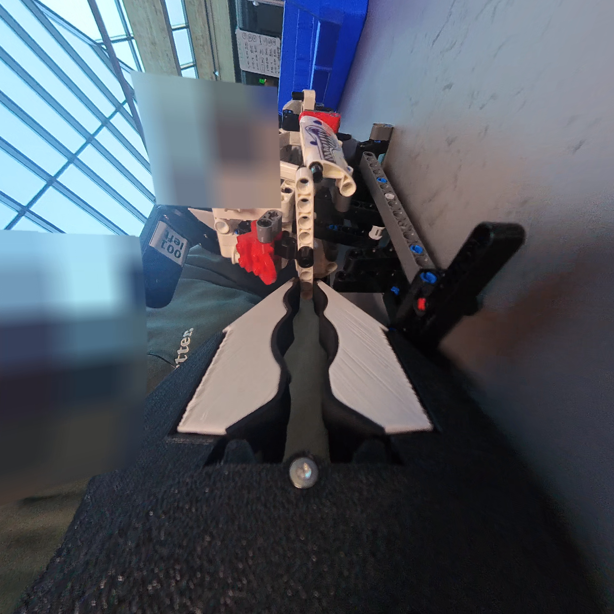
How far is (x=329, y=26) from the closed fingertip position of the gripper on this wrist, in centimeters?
31.2

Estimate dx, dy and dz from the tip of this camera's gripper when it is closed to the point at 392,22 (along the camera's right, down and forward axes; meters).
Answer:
(0.064, -0.198, 0.040)

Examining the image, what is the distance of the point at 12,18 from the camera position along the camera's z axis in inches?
149.95

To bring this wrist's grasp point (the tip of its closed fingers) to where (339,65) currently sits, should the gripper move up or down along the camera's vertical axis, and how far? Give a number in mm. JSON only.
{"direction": "up", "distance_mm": 297}

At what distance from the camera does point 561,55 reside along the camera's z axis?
6.4cm

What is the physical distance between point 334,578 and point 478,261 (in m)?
0.074

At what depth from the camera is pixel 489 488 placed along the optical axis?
5.3 cm

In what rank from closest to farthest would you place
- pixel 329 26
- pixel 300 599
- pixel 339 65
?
pixel 300 599
pixel 329 26
pixel 339 65

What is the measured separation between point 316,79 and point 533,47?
14.29 inches

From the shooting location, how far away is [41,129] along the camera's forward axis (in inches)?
156.80

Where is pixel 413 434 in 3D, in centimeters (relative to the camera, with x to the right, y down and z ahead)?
(2.6, 3.1, 6.3)

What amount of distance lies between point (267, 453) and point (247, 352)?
0.154m

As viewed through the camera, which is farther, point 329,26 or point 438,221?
point 329,26

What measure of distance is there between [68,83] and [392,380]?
716.0cm

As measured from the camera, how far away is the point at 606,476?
0.049 meters

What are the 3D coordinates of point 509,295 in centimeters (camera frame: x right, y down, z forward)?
(5.8, -0.3, 7.4)

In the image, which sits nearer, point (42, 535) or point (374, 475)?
point (374, 475)

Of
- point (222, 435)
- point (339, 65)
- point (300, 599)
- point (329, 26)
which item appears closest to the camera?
point (300, 599)

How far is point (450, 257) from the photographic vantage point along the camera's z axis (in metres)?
0.102

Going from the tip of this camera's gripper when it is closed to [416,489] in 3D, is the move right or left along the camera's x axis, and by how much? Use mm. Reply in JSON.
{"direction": "right", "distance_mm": 21}

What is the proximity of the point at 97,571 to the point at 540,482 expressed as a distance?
90 mm

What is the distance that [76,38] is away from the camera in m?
4.586

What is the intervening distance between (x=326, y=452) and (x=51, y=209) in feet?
18.827

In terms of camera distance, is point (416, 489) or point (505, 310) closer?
point (416, 489)

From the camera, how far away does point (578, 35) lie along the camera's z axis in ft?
0.200

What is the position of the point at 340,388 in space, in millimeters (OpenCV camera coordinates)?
(9, 23, 74)

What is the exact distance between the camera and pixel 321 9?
0.263 m
